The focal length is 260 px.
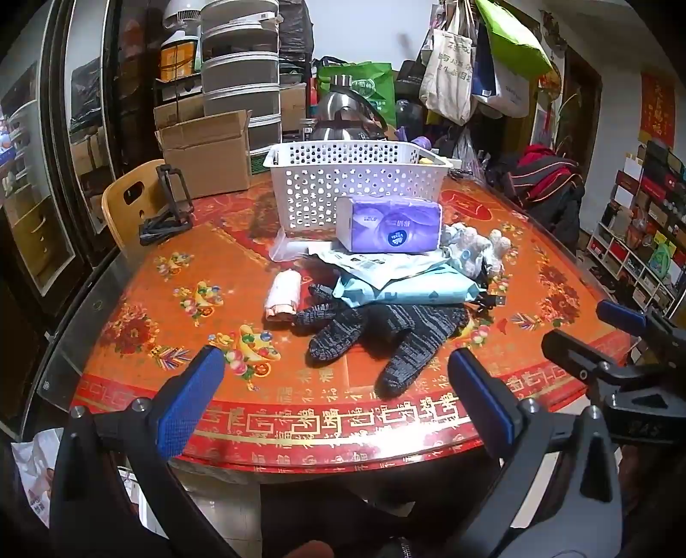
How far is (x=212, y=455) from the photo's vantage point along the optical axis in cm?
16.2

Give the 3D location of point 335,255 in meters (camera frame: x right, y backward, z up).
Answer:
(0.000, -0.322, 0.021)

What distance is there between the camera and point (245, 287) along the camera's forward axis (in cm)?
32.9

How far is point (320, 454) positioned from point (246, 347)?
0.435 feet

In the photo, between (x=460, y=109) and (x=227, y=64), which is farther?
(x=460, y=109)

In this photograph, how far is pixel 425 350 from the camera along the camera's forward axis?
8.48 inches

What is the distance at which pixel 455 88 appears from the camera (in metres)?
0.764

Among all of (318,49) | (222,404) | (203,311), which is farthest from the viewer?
(318,49)

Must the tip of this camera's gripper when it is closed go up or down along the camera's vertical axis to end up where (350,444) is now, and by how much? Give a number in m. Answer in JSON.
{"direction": "down", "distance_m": 0.105}

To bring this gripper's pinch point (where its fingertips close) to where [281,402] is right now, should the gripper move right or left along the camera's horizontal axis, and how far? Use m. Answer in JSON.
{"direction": "left", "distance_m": 0.048}

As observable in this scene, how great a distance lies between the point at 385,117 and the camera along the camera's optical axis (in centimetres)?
113.1

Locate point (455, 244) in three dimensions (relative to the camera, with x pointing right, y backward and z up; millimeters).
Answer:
(168, -346, 40)

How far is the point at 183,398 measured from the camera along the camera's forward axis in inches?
2.78

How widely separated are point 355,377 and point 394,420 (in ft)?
0.182

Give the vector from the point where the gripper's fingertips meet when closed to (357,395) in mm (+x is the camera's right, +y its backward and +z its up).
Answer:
(20, -87, -75)

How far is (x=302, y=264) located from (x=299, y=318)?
0.121 metres

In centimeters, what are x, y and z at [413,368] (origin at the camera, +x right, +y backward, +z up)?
(6.7, -21.1, -8.4)

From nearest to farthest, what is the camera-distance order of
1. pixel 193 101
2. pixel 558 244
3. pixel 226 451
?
pixel 226 451
pixel 558 244
pixel 193 101

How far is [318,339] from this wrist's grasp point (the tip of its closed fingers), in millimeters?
121

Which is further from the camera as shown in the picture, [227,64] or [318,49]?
[318,49]

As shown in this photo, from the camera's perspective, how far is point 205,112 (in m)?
0.593

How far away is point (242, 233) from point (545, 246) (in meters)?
0.606

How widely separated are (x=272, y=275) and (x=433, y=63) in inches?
40.22

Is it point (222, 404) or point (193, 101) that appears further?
point (193, 101)

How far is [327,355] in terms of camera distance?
236mm

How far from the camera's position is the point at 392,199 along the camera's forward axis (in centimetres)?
30.4

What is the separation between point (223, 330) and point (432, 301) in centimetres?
22.5
